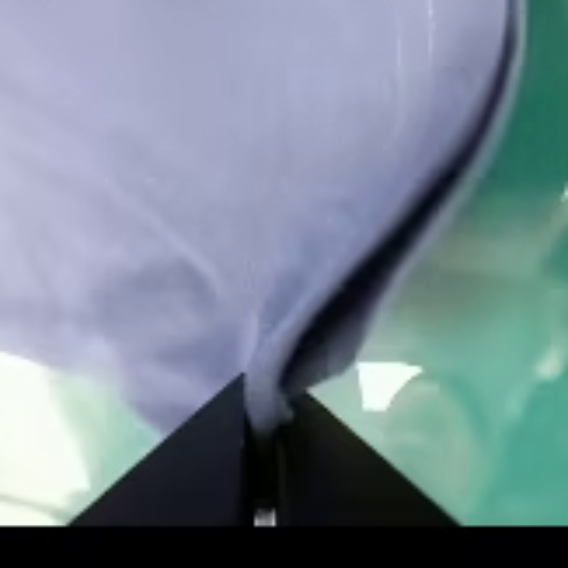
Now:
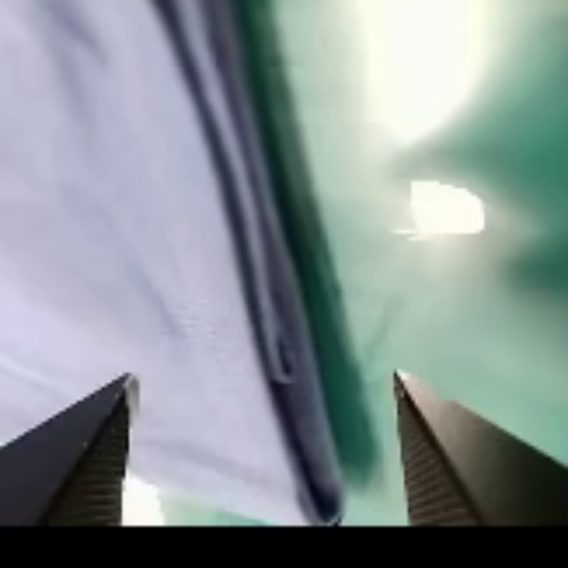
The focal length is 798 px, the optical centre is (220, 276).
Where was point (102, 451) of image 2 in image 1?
on the gripper
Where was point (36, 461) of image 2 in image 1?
on the gripper
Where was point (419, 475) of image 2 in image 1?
on the gripper
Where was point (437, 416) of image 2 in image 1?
on the gripper
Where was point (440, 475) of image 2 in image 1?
on the gripper
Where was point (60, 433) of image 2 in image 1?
on the gripper
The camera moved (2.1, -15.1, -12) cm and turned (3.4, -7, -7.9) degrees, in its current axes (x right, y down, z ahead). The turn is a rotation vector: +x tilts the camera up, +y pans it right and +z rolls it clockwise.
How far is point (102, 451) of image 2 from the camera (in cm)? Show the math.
Same point in image 1: it moves with the camera, so can't triangulate
Depth ≈ 14.3 cm
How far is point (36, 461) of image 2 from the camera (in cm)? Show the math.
Same point in image 1: it moves with the camera, so can't triangulate
Depth ≈ 12.4 cm
